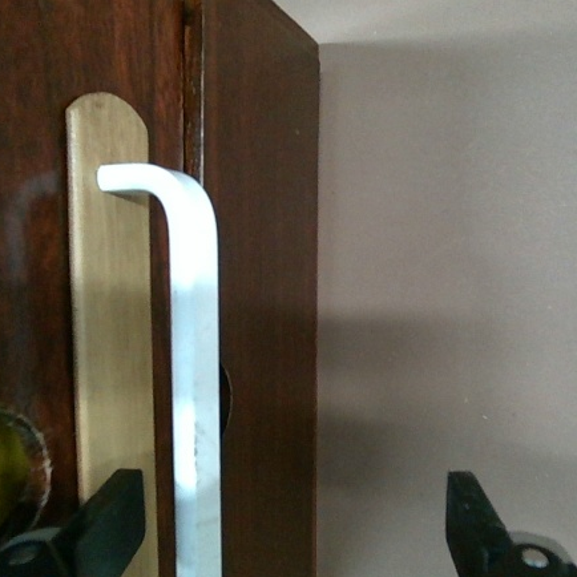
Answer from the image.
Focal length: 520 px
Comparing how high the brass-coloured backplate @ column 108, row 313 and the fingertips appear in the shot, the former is higher.
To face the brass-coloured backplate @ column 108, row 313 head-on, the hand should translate 5.4cm left and 6.0cm up.
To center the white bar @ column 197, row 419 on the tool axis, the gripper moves 2.5cm left and 3.3cm up.
